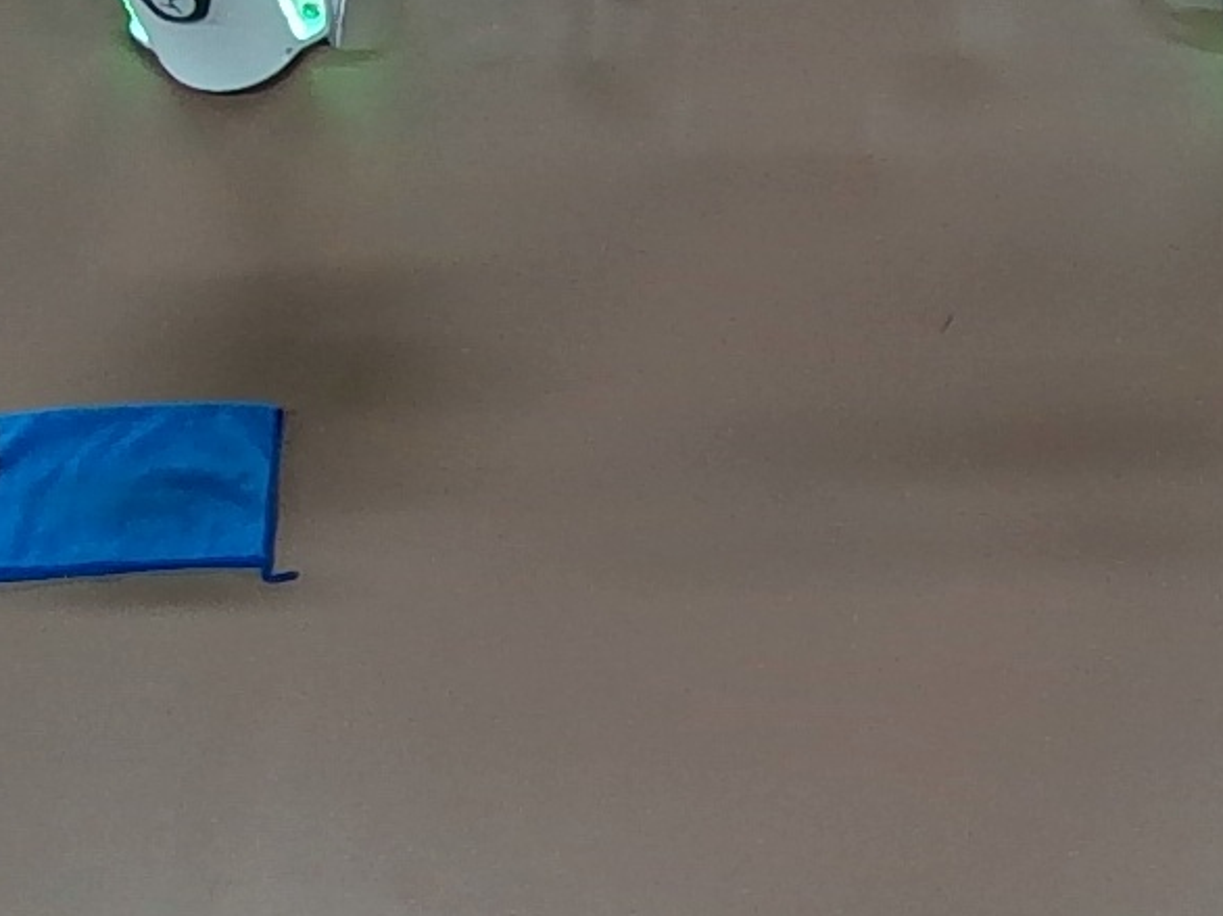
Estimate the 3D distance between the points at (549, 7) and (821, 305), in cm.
42.6
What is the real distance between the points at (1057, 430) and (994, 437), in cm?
5.4
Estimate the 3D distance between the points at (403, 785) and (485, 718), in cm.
8.0
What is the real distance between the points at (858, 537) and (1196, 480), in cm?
28.9
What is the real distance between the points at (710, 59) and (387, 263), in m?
0.36
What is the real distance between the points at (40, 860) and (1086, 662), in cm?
83.4
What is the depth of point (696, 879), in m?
1.04
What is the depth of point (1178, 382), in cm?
117.6
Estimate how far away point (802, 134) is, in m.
1.26
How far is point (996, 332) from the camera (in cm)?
119.6
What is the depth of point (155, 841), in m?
1.06
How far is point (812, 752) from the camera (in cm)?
106.7
